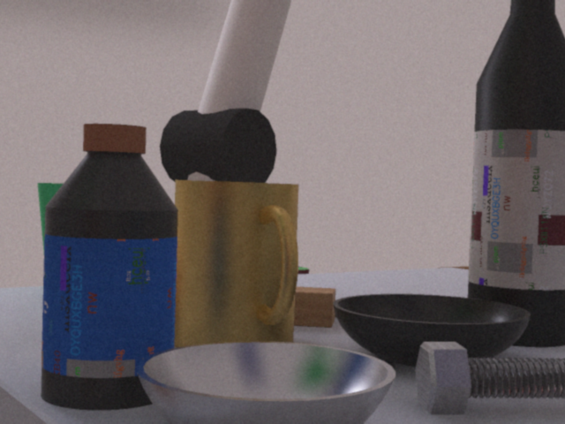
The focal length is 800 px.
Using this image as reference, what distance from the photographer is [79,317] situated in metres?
0.37

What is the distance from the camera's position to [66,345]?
1.215 feet

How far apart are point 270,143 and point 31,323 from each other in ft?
0.89

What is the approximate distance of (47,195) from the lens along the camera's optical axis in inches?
29.17

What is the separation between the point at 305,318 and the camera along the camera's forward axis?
60.1cm

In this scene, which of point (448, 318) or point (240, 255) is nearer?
point (240, 255)

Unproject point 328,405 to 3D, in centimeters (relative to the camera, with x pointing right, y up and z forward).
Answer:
(1.6, -6.8, 28.2)

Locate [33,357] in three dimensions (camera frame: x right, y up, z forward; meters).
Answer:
(-0.146, -0.085, 0.474)

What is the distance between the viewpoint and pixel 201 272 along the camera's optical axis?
0.50 meters

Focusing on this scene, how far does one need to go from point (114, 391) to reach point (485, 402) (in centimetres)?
18.3

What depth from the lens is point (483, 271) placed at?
56.3 cm

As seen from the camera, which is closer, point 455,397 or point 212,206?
point 455,397

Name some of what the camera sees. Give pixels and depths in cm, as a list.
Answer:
- bolt (520, 378): 38.0 cm
- bowl (429, 308): 55.2 cm
- bottle (107, 275): 36.7 cm
- mug (236, 261): 49.3 cm

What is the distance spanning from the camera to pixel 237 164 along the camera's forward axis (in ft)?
2.31

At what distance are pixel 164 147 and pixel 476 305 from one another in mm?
333

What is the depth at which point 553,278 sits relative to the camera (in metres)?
0.55

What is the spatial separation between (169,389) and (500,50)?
0.38 meters
